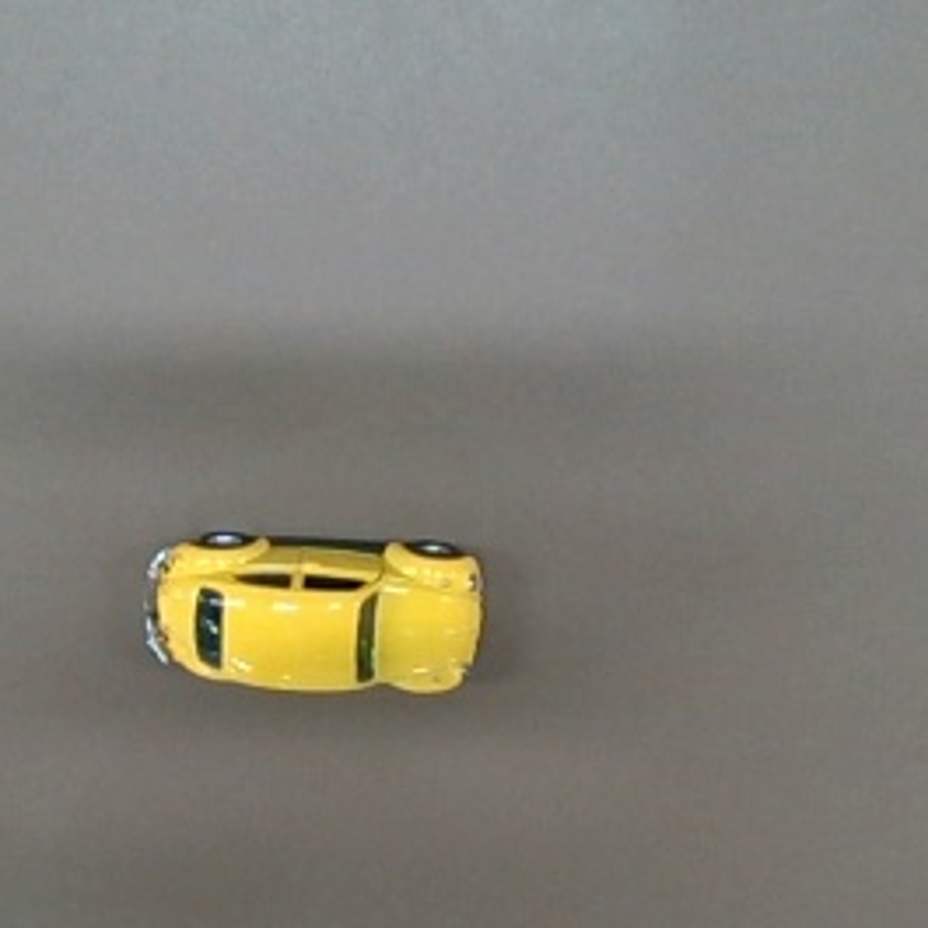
### How much is the width of the car at pixel (302, 614)? (in cm)
About 4.9 centimetres, judging by the image.

### What's the biggest dimension of the car at pixel (302, 614)? (in cm)
Estimated 10.7 centimetres.

